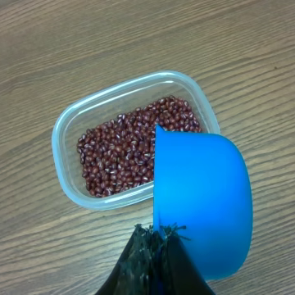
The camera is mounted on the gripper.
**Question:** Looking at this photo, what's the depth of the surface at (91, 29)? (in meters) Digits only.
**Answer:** 0.399

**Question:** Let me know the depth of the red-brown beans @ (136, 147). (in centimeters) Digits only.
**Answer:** 27.4

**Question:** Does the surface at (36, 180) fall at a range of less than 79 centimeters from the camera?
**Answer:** Yes.

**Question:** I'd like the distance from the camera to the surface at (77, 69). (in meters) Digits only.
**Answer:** 0.380

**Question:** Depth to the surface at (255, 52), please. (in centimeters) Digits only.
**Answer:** 34.0

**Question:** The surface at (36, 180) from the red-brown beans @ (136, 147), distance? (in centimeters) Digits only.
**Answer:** 14.6

